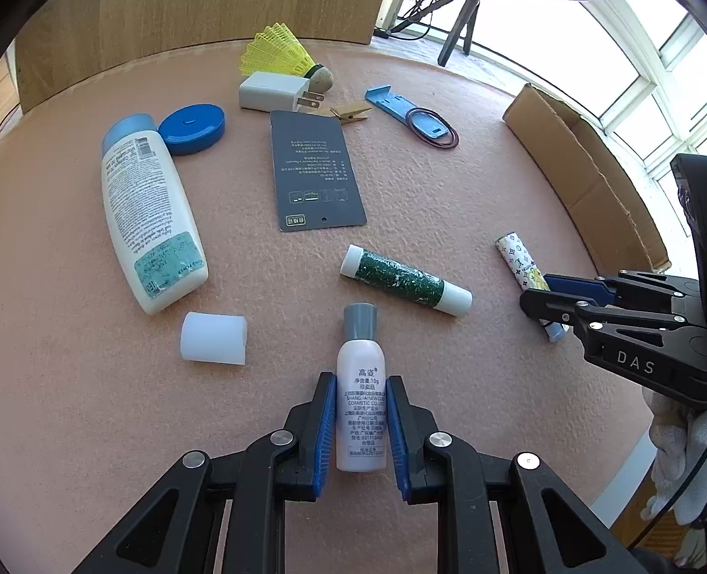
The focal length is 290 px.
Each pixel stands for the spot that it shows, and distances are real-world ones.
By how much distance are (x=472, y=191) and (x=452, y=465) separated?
7.83 inches

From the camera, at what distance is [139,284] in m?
0.103

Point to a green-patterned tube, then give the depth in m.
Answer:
(402, 281), 0.139 m

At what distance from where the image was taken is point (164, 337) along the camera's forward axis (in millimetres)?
113

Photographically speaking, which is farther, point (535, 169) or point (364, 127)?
point (535, 169)

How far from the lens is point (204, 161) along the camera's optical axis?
0.159 meters

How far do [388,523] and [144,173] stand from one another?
21.1cm

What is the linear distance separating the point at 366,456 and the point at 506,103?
18.64 inches

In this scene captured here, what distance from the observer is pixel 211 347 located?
108mm

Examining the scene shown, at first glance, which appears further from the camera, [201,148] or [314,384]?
[201,148]

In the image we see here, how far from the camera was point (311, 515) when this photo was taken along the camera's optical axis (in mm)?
97

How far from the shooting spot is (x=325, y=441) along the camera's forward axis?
0.266 feet

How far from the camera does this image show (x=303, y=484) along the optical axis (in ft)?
0.205

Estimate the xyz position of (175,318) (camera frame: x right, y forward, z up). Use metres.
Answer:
(-0.084, 0.118, -0.014)

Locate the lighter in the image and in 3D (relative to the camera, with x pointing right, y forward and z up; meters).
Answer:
(516,255), at (0.109, 0.174, 0.023)

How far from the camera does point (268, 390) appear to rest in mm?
117

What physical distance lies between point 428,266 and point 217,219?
4.79 inches

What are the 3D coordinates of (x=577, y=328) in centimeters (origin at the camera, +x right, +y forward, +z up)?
(12.2, 12.4, -2.1)

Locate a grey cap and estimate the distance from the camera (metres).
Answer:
(361,323), 0.124 metres

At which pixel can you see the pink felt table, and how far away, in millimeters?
(454, 196), 196 millimeters

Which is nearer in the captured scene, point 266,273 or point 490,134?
point 266,273
